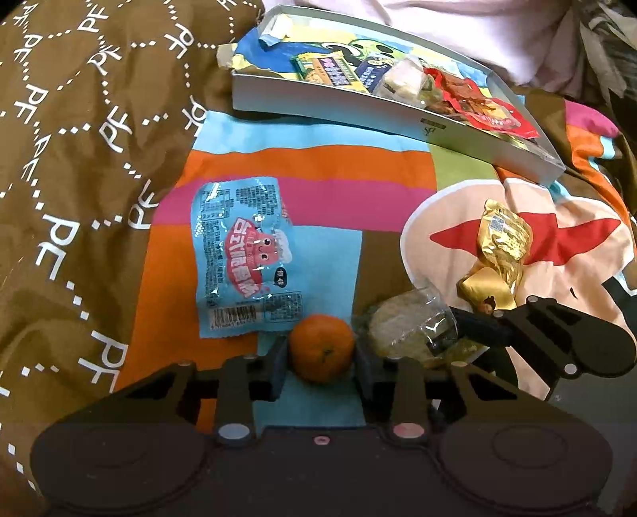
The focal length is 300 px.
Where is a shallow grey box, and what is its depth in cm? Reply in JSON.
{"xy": [282, 96], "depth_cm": 20.0}
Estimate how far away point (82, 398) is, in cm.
9.9
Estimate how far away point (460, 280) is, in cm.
20.5
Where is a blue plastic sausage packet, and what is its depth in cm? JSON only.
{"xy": [249, 273], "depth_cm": 16.0}
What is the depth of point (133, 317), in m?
0.142
